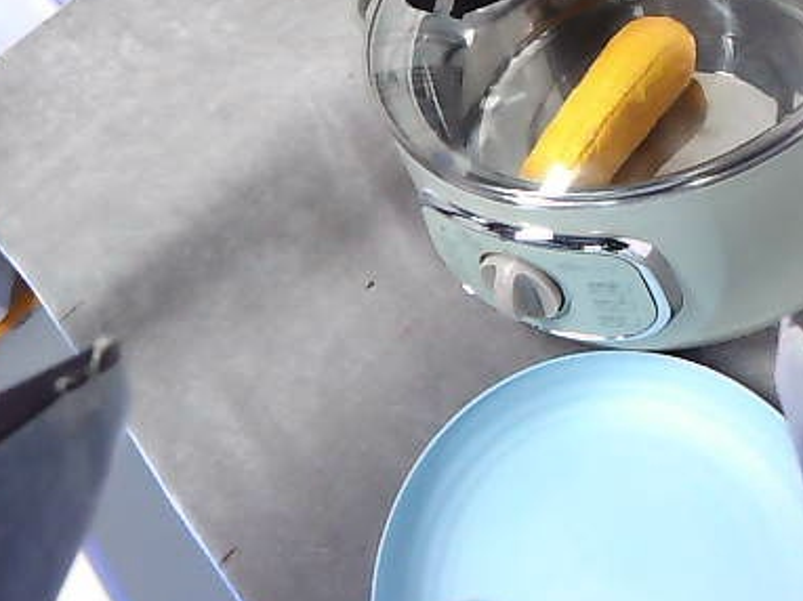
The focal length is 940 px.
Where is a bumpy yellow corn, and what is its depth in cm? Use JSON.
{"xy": [644, 66], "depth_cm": 45.8}
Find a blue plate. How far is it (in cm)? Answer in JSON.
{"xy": [610, 503], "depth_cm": 8.7}
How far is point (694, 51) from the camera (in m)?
0.474
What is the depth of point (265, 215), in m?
0.606
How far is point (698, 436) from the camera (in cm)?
41.6
